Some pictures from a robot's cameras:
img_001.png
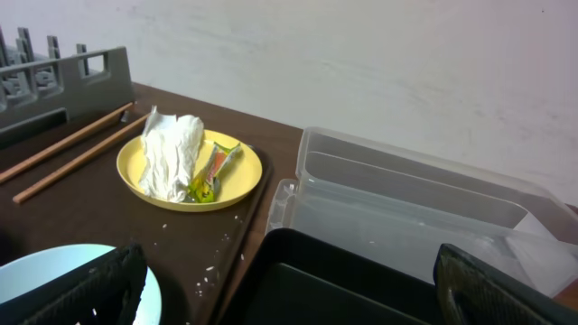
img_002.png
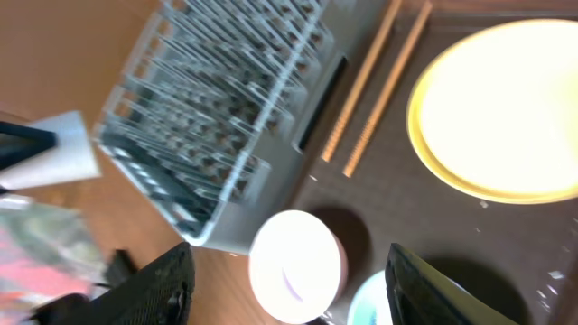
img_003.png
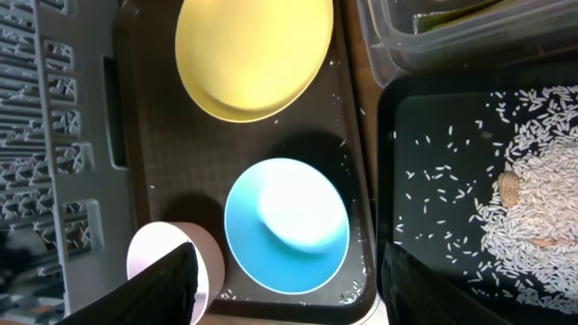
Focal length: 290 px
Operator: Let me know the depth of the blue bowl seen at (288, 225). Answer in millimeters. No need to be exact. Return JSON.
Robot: {"value_mm": 300}
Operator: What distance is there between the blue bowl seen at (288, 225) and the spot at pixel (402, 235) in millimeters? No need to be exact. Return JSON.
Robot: {"value_mm": 109}
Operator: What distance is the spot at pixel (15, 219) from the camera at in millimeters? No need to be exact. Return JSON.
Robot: {"value_mm": 488}
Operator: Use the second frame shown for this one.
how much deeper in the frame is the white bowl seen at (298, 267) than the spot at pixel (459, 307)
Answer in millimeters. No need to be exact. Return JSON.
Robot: {"value_mm": 308}
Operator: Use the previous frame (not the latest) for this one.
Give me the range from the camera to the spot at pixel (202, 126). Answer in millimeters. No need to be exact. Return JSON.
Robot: {"value_mm": 569}
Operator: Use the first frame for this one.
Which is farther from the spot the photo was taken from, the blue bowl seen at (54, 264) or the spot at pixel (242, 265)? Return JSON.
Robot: {"value": "spot at pixel (242, 265)"}
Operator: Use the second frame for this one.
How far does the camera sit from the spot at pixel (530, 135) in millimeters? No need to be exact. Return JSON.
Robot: {"value_mm": 274}
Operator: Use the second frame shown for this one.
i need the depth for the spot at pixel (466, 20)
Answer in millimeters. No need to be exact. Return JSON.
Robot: {"value_mm": 344}
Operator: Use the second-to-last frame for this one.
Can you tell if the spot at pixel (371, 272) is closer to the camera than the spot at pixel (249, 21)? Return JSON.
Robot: {"value": true}
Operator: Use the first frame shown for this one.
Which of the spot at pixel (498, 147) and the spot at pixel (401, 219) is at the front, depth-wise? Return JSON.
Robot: {"value": "spot at pixel (401, 219)"}
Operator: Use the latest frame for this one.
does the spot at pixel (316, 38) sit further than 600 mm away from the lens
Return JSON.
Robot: {"value": false}
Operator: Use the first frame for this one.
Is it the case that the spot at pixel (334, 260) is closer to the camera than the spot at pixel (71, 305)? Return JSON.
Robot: {"value": false}
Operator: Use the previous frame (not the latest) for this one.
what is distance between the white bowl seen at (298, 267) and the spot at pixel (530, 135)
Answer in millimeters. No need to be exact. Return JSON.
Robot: {"value_mm": 284}
